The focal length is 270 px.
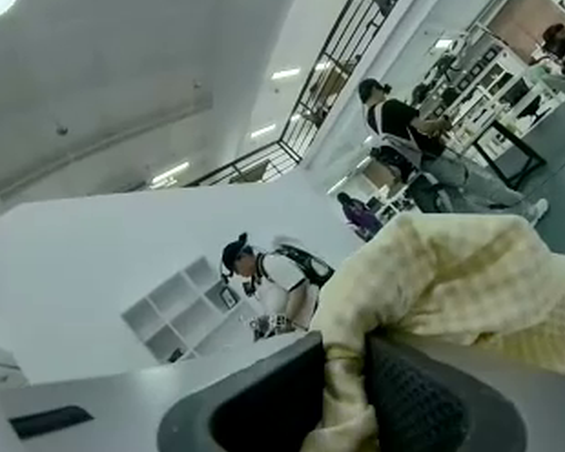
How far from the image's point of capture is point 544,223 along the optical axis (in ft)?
4.917

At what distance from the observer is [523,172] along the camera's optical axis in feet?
7.167

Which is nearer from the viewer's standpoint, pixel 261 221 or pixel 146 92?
pixel 261 221

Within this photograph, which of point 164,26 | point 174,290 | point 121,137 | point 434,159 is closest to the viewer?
point 434,159

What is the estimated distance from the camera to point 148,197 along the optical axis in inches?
128.09

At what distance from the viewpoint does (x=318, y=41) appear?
285.69 inches

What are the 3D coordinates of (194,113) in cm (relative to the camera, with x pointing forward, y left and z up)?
(737.2, 254.8, 303.1)

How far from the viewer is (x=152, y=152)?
7452mm

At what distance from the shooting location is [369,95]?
196.2 centimetres

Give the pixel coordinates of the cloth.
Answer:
(482,272)

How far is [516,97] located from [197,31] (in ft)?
21.331

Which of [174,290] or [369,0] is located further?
[369,0]

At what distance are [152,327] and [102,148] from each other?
17.674 ft

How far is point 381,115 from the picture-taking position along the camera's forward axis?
179.6 cm

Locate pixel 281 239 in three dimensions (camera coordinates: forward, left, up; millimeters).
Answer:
(3578, 16, -176)

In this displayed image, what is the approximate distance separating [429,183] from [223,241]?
236.1 cm

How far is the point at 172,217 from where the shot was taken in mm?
3215

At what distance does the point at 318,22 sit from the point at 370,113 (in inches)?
263.20
